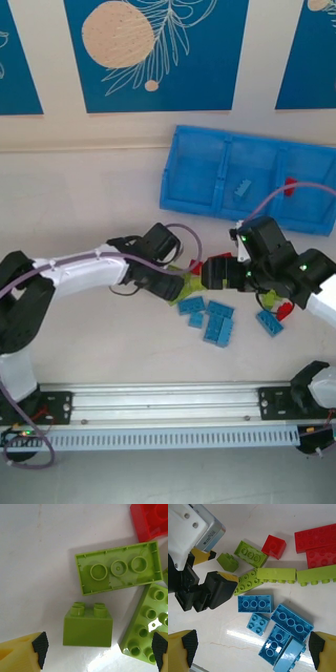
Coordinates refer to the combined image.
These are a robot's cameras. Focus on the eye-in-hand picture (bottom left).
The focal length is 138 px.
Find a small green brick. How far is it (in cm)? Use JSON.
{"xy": [87, 626], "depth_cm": 8.7}
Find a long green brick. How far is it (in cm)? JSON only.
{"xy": [152, 624], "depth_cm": 11.1}
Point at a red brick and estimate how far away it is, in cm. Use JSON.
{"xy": [160, 519], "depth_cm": 9.3}
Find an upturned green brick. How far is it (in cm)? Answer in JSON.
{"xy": [119, 568], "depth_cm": 10.5}
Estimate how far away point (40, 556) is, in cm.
11.2
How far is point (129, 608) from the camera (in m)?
0.119
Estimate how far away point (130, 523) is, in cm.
11.4
